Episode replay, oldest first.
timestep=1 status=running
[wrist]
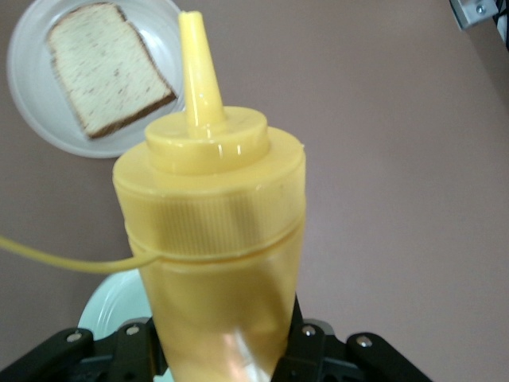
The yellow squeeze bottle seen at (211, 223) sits 8 cm from the camera.
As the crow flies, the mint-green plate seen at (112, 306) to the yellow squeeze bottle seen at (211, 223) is 31 cm.
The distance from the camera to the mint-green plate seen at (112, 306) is 33 cm.
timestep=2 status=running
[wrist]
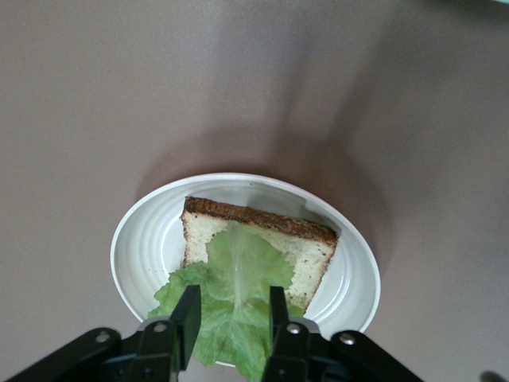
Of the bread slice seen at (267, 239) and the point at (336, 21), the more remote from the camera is the bread slice seen at (267, 239).
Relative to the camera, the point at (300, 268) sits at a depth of 22 cm.
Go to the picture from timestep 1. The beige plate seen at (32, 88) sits 33 cm from the camera.
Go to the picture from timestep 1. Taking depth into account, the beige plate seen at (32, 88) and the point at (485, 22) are 54 cm apart.
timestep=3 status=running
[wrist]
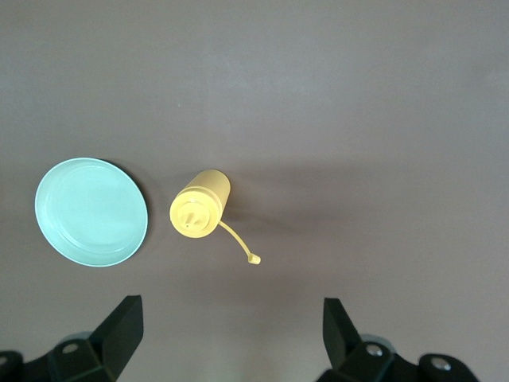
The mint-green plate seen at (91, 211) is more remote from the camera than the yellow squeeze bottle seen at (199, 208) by 18 cm.
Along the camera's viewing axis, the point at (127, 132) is 52 cm out.
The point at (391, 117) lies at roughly 51 cm from the camera.
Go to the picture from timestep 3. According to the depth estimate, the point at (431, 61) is 48 cm from the camera.
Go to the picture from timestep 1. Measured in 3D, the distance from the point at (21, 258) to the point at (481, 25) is 61 cm.
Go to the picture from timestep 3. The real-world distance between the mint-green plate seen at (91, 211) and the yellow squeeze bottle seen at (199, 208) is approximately 29 cm.
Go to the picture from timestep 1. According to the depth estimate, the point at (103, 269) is 32 cm from the camera.
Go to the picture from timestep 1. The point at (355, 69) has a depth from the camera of 37 cm.
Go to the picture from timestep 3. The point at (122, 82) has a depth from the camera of 51 cm.
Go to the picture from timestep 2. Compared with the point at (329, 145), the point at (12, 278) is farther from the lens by 11 cm.
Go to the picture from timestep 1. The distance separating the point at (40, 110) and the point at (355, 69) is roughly 36 cm.
